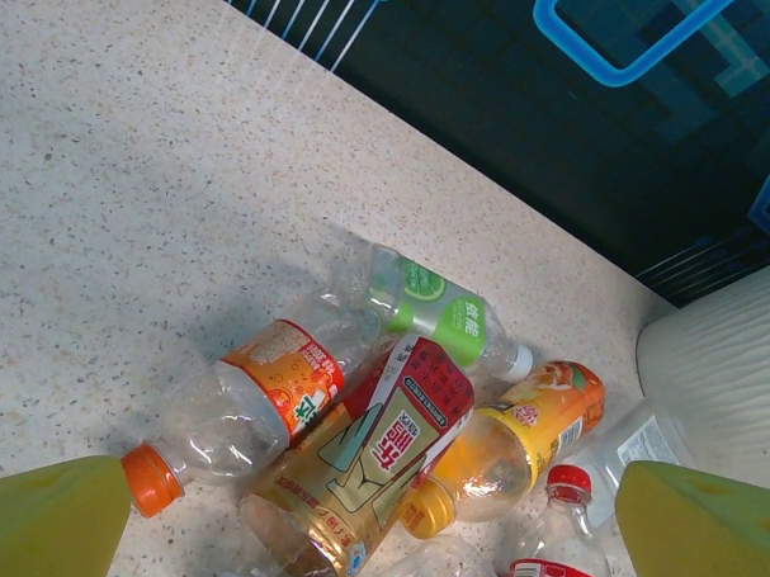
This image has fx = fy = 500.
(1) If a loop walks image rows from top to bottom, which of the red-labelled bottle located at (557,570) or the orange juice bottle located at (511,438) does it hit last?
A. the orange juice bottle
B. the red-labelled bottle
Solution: B
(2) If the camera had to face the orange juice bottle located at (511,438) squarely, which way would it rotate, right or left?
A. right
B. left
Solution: A
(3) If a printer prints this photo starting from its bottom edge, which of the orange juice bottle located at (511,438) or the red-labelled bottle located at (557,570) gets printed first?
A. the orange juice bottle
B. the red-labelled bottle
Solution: B
